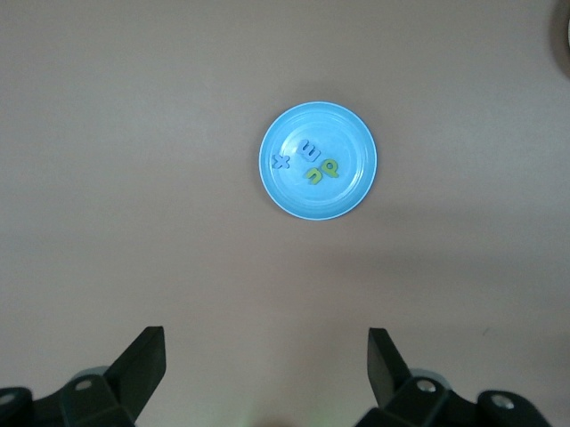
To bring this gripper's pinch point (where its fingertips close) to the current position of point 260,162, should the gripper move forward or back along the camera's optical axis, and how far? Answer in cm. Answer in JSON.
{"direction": "forward", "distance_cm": 42.6}

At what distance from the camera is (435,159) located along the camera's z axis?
0.603 m

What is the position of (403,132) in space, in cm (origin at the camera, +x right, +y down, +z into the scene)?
(20.0, -14.8, 59.7)

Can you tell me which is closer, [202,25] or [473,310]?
[202,25]

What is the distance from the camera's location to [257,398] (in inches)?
27.11

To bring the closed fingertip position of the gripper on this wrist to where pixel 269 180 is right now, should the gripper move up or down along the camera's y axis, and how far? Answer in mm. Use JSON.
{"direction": "up", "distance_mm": 127}

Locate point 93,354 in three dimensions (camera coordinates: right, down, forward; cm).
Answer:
(-39.0, 27.5, 68.5)

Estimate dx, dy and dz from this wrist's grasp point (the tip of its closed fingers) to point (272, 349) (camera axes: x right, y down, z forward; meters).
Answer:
(-0.019, 0.195, 0.506)

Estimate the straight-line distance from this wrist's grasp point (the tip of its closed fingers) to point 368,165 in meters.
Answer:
0.475

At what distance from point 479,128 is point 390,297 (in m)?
0.339

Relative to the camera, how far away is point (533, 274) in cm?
63.0

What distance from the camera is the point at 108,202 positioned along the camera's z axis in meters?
0.634

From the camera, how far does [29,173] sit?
62.9cm

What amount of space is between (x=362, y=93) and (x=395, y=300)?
37.9 cm

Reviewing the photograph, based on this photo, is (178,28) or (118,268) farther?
(118,268)

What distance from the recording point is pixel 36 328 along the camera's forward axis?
0.679m

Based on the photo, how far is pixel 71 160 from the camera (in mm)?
623

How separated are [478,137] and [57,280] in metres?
0.822

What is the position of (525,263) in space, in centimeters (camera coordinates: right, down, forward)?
(43.7, 8.5, 62.8)

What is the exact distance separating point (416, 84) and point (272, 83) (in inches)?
9.63

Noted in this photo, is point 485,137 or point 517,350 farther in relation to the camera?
point 517,350

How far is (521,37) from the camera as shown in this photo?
56.8 cm

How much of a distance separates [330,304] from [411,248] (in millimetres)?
182

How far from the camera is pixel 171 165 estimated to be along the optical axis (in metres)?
0.620

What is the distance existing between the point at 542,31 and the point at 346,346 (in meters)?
0.643
